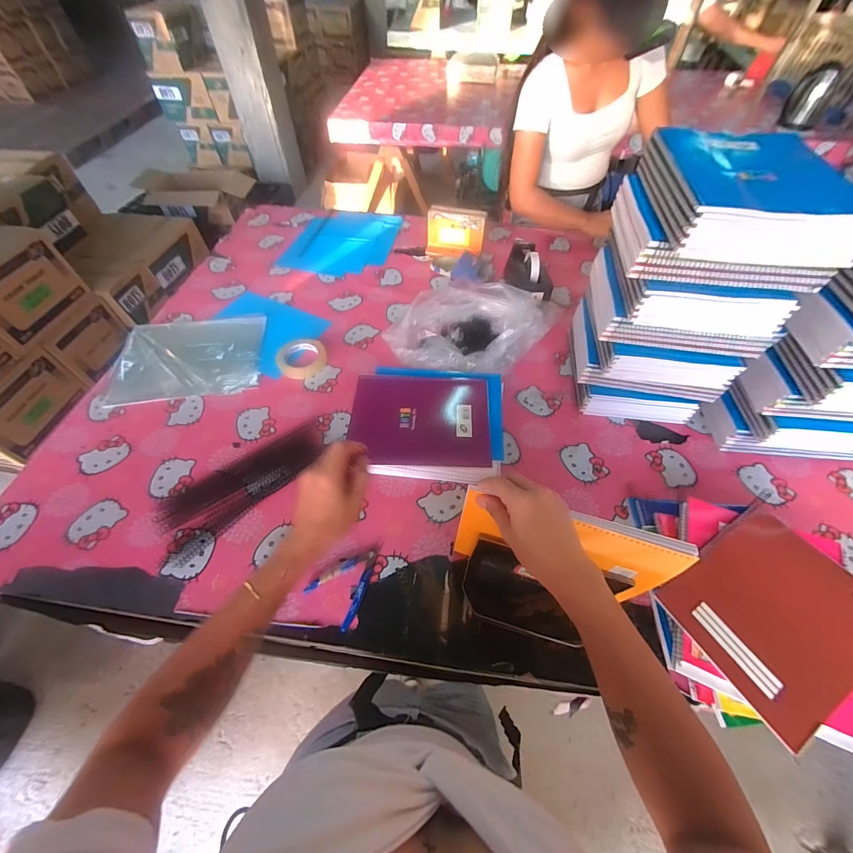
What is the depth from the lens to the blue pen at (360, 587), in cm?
54.2
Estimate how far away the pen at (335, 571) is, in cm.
55.8
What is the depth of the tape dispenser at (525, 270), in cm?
91.4
